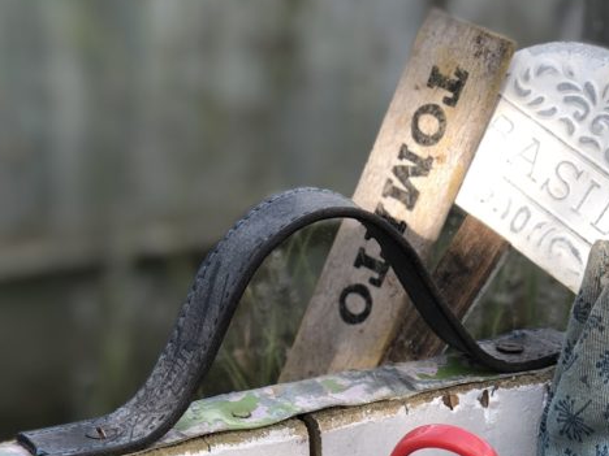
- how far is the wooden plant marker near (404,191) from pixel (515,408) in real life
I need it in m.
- 0.088 m
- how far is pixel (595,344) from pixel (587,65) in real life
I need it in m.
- 0.107 m
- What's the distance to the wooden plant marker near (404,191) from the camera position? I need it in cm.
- Somewhere near 83.4 cm.
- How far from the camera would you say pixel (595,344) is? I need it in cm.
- Maybe 78.6 cm.
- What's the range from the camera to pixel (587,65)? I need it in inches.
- It's roughly 32.3 in from the lens.
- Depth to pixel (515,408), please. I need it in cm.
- It's roughly 82.6 cm from the lens.
